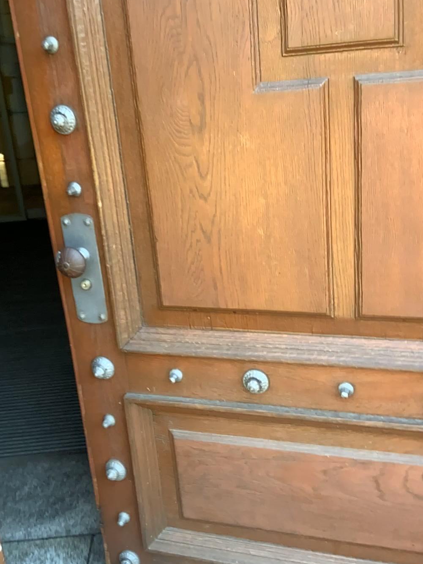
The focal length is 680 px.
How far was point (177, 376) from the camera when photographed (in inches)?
64.1

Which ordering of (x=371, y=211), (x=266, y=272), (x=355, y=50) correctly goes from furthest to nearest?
(x=266, y=272) → (x=371, y=211) → (x=355, y=50)

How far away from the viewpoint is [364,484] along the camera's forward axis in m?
1.56

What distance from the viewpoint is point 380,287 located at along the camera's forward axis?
1396mm

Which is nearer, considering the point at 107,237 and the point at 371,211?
the point at 371,211

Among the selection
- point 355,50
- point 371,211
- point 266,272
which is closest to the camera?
point 355,50

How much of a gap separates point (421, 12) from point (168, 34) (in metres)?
0.48

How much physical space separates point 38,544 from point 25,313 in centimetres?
225

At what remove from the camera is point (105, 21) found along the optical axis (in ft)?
4.55

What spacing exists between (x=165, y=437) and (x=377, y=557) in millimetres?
585

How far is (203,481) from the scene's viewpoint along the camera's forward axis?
1.72 meters

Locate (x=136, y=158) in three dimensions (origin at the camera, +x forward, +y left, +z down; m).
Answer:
(1.48, 0.16, -0.27)

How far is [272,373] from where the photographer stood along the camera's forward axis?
60.0 inches

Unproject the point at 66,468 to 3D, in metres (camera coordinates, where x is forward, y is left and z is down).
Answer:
(2.63, 0.56, 0.72)

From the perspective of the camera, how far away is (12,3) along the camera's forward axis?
1418 mm

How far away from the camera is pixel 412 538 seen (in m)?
1.57

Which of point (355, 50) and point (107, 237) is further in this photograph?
point (107, 237)

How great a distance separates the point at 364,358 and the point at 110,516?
2.88ft

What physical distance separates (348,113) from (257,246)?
0.33 m

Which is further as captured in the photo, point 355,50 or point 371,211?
point 371,211

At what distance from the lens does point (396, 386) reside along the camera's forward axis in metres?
1.44

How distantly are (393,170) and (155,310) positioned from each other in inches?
24.5

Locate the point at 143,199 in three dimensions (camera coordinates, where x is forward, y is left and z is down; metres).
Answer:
(1.50, 0.15, -0.18)
